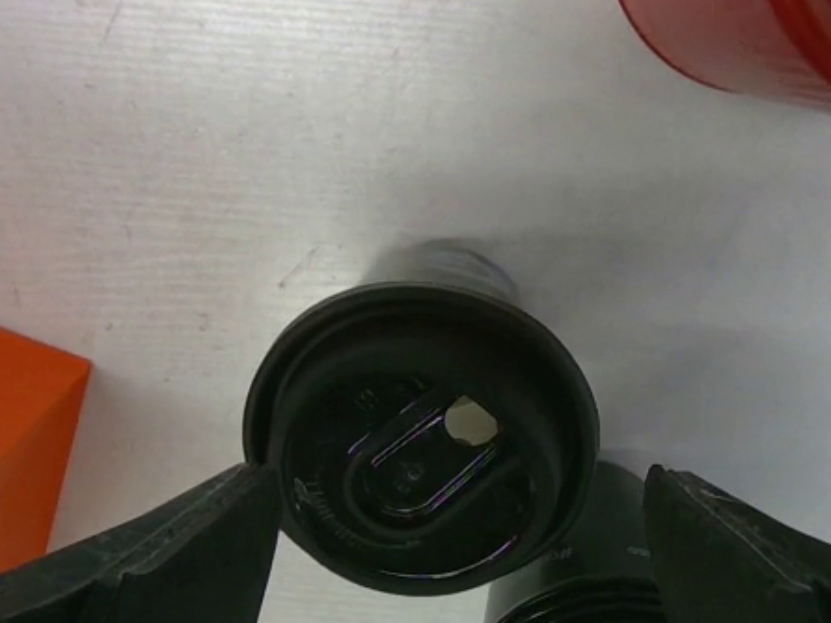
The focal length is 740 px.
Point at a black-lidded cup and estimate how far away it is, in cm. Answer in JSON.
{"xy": [422, 418], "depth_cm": 17.2}
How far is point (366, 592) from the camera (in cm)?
32.9
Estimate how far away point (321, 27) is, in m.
0.235
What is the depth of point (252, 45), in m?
0.238
